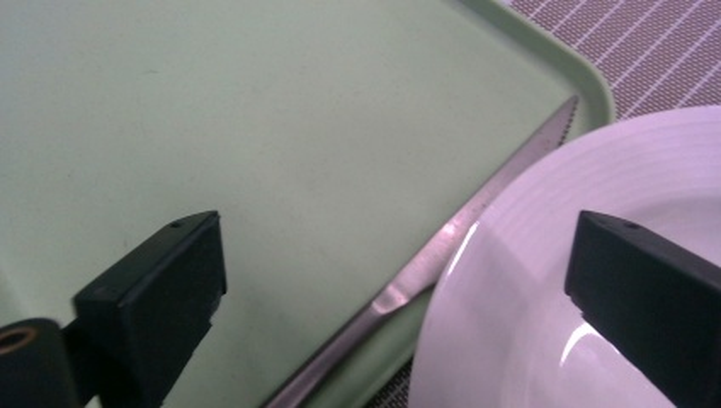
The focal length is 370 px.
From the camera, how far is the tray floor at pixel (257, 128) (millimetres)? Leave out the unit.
181
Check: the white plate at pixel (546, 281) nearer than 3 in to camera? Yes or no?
no
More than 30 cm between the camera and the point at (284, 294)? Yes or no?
no
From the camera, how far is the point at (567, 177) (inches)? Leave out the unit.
5.0
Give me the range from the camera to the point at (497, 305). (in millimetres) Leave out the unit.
122
